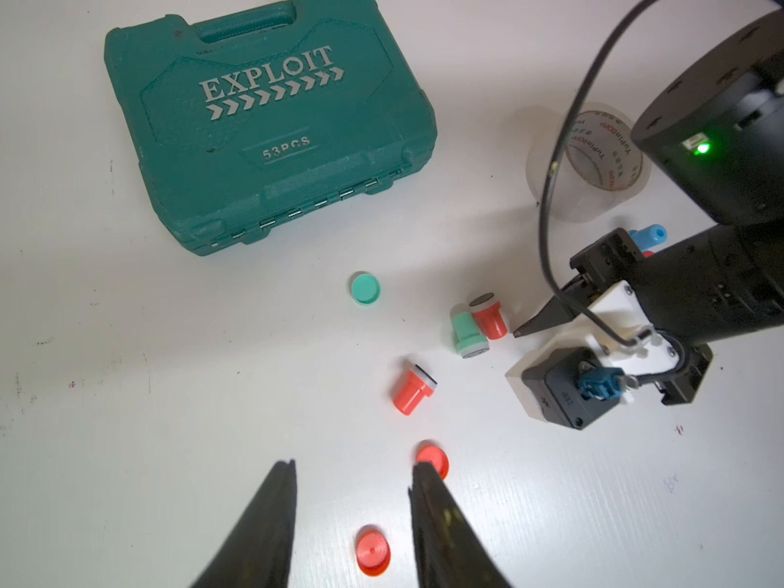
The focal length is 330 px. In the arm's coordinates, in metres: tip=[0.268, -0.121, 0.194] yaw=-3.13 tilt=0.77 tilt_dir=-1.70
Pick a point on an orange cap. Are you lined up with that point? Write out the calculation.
Orange cap: at (373, 554)
Going straight down, the gripper lands at: (324, 426)
Gap right in the image ≈ 0.040 m
Gap up in the image ≈ -0.086 m
Image right, in the arm's axes = (cos(yaw), sin(yaw)) = (cos(-3.13), sin(-3.13)) = (-1.000, -0.012)
Image up, in the arm's axes = (-sin(yaw), cos(yaw)) = (0.012, -1.000)
Move = gap right × image right + gap up × image up = 0.040 × (-1.000, -0.012) + (-0.086) × (0.012, -1.000) = (-0.041, 0.086) m
New position = tip + move = (0.268, -0.121) + (-0.041, 0.086) = (0.227, -0.035) m
Length of the move = √((-0.041)² + 0.086²) = 0.095 m
Lined up (within 0.02 m)? 0.095 ≥ 0.02, so no
